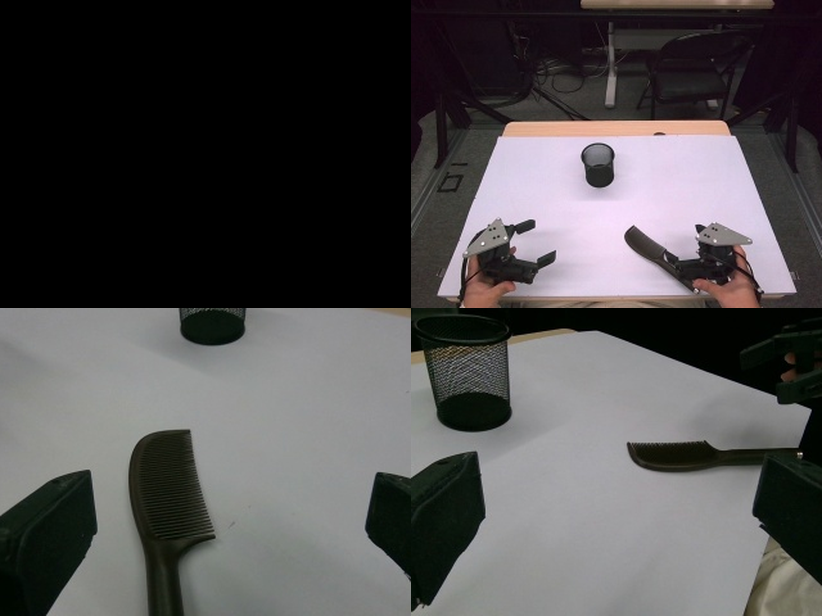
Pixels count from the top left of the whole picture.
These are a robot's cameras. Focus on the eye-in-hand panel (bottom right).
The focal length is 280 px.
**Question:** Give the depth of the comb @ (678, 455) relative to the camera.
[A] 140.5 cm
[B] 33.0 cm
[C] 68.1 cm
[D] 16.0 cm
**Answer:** [B]

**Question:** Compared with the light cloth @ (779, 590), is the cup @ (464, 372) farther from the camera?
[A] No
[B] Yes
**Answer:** [B]

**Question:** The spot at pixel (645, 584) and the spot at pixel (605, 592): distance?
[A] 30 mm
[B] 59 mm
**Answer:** [A]

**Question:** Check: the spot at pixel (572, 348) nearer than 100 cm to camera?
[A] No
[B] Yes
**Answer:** [B]

